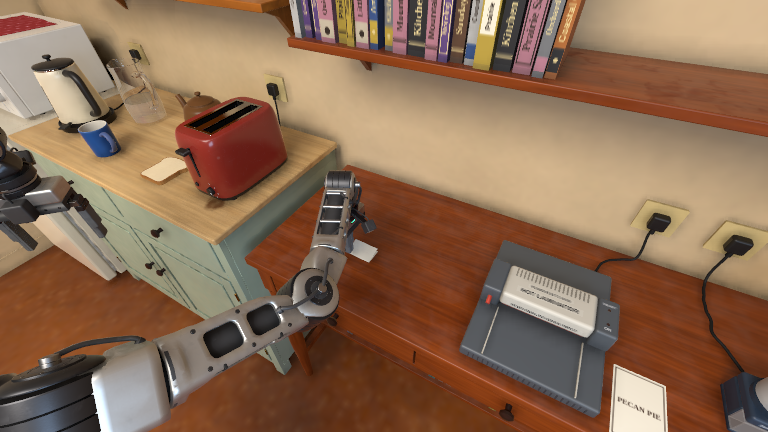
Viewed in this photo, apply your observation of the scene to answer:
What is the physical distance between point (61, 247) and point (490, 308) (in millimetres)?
2295

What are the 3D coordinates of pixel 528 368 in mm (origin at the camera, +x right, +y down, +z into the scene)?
(279, 294, 656)

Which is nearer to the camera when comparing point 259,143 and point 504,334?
point 504,334

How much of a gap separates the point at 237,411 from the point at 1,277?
163.0cm

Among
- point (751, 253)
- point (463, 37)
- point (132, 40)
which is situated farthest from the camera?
point (132, 40)

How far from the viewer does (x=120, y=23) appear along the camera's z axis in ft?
4.614

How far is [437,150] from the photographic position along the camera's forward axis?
1013 mm

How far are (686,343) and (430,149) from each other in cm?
75.1

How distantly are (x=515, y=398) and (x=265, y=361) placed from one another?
1.175 m

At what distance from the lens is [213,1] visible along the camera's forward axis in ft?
2.812

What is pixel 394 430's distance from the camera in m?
1.290

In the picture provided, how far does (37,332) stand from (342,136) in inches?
69.05

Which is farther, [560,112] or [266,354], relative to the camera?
[266,354]

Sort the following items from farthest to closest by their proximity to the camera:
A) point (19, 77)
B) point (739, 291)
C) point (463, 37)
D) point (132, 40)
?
point (132, 40) > point (19, 77) > point (739, 291) > point (463, 37)

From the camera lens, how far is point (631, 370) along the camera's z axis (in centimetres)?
68.1

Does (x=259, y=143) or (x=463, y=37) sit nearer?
(x=463, y=37)

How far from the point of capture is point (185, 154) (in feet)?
2.758

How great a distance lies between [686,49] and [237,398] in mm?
1724

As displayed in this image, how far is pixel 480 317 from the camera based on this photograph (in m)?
0.737

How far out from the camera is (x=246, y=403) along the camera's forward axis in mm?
1365

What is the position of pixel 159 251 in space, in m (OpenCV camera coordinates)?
(-0.802, 0.127, 1.215)

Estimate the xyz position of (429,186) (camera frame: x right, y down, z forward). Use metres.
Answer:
(0.149, -0.097, 1.114)

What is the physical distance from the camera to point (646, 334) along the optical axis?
28.99 inches
